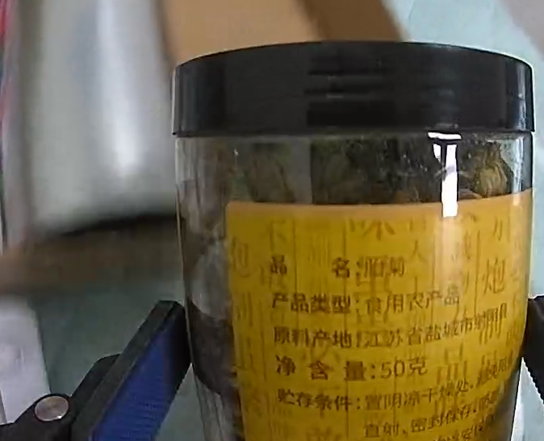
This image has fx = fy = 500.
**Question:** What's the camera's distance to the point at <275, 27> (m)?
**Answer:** 0.376 meters

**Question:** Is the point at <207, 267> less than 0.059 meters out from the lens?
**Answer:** No

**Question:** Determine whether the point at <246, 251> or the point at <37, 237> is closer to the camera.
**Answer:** The point at <246, 251>

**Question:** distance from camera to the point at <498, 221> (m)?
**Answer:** 0.086 meters

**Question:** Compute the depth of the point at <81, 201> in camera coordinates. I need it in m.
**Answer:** 0.170 meters

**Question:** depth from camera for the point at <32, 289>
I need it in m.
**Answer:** 0.213 meters

